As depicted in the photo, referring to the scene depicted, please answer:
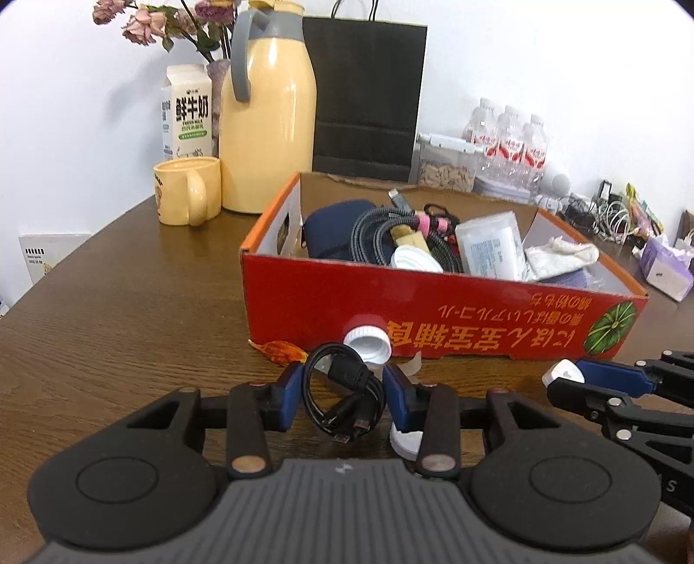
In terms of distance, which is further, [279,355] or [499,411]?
[279,355]

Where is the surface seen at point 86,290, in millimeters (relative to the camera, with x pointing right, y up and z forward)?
(-256, 0, 245)

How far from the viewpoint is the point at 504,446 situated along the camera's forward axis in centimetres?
6.0

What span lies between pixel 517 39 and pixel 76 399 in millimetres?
879

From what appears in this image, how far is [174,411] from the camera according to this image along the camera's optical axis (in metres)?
0.09

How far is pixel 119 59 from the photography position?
0.47 m

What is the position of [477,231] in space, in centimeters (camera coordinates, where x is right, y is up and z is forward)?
(9.0, 4.0, 20.5)

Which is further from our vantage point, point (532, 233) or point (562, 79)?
point (562, 79)

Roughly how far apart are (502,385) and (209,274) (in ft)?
0.87

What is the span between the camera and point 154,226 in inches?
14.88

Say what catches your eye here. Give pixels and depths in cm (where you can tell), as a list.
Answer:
- orange wrapper (280, 352): 19.8 cm
- coiled black cable (345, 391)
- box wall (434, 313): 19.1 cm
- yellow jug (267, 122): 36.7 cm
- navy pouch (330, 230): 26.1 cm

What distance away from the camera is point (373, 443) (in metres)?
0.16

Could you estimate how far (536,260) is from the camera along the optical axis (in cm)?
26.3

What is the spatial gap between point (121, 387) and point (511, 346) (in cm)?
26.8

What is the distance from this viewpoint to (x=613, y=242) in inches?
22.86

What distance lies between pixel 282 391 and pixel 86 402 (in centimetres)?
15.3

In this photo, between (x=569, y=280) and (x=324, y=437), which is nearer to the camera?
(x=324, y=437)

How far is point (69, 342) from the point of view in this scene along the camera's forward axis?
0.18 m
